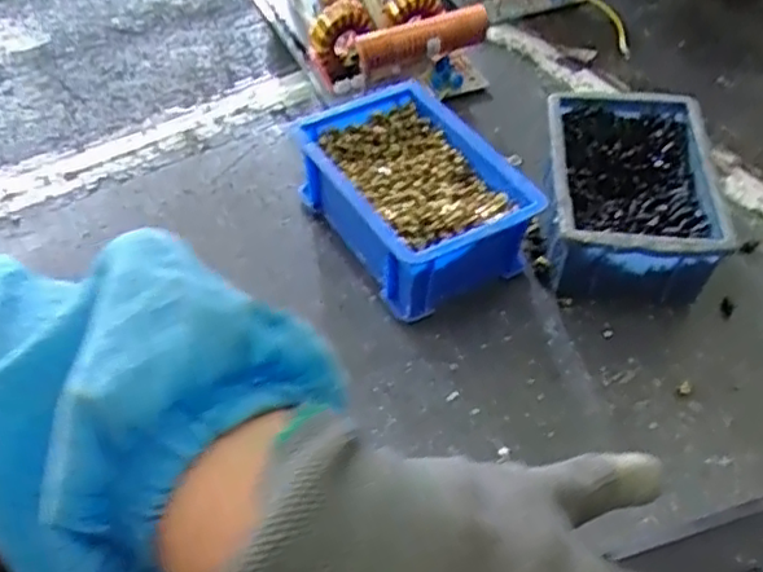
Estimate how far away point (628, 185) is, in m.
0.436
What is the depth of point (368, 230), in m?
0.438
